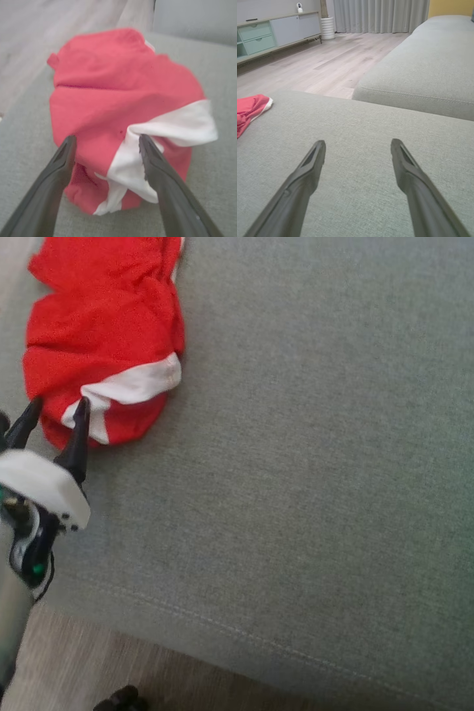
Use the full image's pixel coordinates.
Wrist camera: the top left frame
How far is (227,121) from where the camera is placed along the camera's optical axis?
0.190 metres

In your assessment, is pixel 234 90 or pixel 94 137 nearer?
pixel 94 137

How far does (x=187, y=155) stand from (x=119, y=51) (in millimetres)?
171

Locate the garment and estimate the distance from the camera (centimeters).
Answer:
(119, 109), 11.4 centimeters

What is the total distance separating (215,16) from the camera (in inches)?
19.76

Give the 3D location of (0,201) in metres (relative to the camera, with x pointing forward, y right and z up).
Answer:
(0.129, -0.104, -0.074)

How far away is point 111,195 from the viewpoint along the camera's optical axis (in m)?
0.111

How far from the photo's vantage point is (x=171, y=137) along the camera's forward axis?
0.116 m

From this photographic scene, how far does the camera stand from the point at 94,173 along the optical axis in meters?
0.117

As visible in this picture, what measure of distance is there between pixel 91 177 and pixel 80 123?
45 mm

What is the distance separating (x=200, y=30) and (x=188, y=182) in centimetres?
49.2

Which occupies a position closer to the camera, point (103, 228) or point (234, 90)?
point (103, 228)

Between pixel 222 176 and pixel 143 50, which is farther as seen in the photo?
pixel 143 50

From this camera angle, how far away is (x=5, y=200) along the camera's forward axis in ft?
0.424

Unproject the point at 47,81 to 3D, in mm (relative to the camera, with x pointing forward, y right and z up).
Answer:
(227, -103, 54)

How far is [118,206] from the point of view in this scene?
11.1cm

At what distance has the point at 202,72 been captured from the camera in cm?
25.0

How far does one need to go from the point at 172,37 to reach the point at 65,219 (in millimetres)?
352
